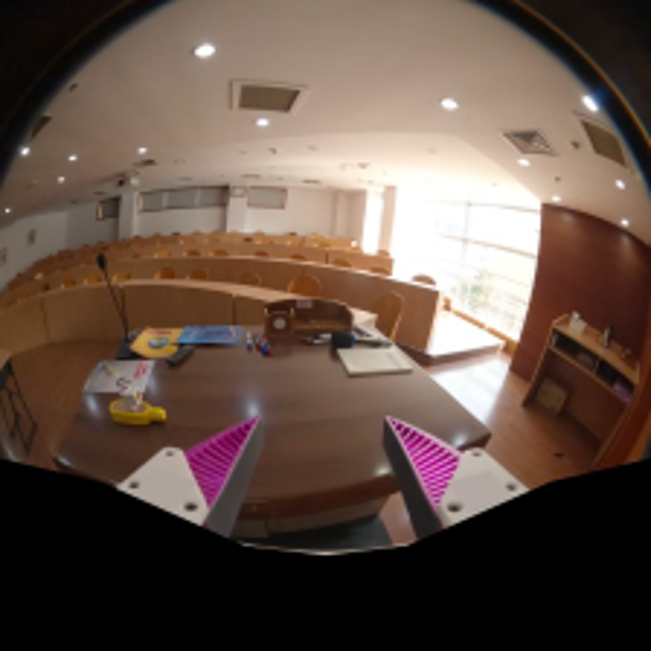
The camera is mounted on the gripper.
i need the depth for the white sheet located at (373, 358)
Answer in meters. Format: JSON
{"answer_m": 0.97}
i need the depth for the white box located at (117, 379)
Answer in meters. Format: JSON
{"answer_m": 0.62}
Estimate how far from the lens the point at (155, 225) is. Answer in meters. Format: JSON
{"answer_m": 5.94}
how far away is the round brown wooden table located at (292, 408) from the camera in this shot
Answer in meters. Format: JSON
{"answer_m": 0.67}
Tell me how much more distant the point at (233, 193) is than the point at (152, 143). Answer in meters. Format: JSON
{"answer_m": 4.55}
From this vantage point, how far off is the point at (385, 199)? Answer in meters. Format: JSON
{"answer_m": 5.88}
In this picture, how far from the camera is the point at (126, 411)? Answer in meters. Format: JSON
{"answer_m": 0.47}
